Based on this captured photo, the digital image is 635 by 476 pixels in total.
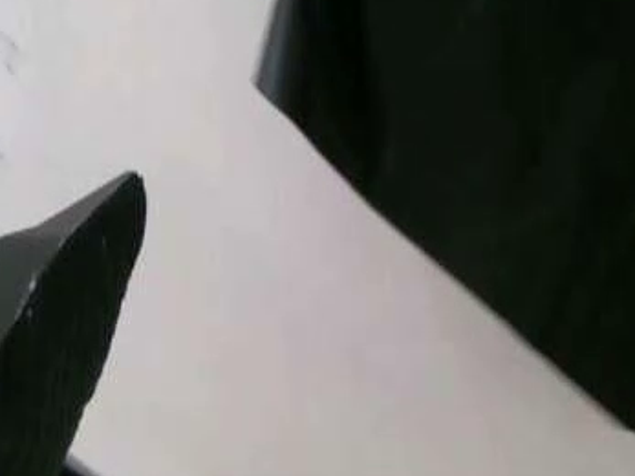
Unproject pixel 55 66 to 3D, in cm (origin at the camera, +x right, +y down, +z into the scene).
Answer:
(-21.2, -10.4, 47.5)

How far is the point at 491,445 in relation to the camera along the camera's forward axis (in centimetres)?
55.3

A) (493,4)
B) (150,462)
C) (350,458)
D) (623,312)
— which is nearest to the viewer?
(493,4)

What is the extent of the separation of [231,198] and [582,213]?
0.884ft

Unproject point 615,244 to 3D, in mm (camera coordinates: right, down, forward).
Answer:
(181, 3, 356)

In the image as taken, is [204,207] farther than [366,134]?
Yes

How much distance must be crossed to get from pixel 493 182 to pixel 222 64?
20.0 cm

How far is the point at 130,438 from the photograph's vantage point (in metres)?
0.751

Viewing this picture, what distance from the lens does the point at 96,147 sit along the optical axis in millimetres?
508

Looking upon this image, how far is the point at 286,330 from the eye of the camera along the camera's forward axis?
55.5 centimetres

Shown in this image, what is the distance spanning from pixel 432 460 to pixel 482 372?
0.382 ft

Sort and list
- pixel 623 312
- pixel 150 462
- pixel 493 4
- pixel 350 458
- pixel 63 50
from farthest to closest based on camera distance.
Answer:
1. pixel 150 462
2. pixel 350 458
3. pixel 63 50
4. pixel 623 312
5. pixel 493 4

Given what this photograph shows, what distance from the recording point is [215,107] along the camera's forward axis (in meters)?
0.448

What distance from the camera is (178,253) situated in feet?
1.789

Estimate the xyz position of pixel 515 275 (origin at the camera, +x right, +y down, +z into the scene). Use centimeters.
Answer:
(12.8, 1.8, 38.6)

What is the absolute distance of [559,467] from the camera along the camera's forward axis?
0.541m

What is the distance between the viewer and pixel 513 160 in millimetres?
348

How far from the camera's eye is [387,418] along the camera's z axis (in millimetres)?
579

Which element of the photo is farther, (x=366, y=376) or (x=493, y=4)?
(x=366, y=376)

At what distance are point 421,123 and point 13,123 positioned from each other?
0.373 meters

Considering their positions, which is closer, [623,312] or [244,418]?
[623,312]

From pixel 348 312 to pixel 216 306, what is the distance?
0.131m

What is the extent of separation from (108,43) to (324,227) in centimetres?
19.7
